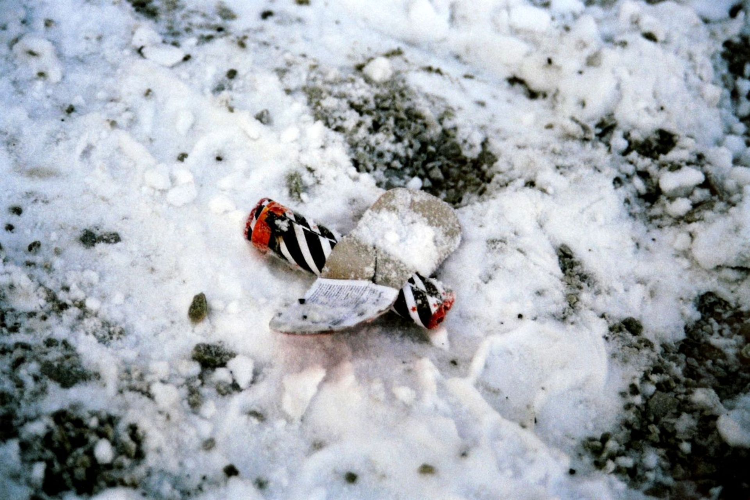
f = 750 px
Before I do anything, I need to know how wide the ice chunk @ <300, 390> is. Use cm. 2 centimeters.
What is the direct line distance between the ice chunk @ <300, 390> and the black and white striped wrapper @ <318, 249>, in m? 0.10 meters.
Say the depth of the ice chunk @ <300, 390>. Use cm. 46 centimeters.
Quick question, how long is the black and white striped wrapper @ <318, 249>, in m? 0.15 meters.
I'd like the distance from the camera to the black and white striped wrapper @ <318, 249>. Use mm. 508 millimeters.
